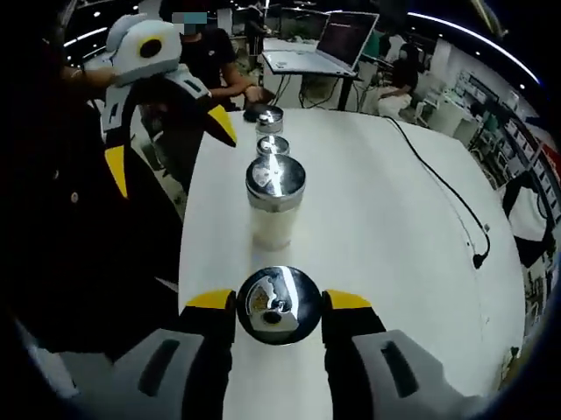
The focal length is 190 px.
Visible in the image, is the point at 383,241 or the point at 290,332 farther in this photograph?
the point at 383,241

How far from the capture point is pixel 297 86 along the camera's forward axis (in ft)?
5.283

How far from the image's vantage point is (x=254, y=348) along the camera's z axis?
0.565 ft

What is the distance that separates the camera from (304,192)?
0.992 feet

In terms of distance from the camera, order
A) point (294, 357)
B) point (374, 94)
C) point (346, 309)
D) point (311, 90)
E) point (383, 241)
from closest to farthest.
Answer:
1. point (346, 309)
2. point (294, 357)
3. point (383, 241)
4. point (374, 94)
5. point (311, 90)

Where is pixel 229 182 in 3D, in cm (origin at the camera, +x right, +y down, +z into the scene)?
(-8.4, -4.7, 30.8)

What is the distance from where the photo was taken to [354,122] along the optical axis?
45.1cm

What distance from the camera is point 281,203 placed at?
15.1 centimetres

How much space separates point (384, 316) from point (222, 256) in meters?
0.242

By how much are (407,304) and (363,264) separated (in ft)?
0.337

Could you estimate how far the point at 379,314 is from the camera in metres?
0.195

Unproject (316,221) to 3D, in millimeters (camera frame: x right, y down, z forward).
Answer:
(58, 18, 273)

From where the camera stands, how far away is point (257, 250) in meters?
0.244

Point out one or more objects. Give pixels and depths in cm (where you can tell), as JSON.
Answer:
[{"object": "laptop", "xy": [324, 39]}, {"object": "shiny metal cap", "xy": [276, 306], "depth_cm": 10.2}]

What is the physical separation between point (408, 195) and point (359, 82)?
1.758 metres

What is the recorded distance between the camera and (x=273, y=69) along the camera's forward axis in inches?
15.77

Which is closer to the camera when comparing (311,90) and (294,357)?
(294,357)

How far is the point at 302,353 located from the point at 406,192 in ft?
1.146
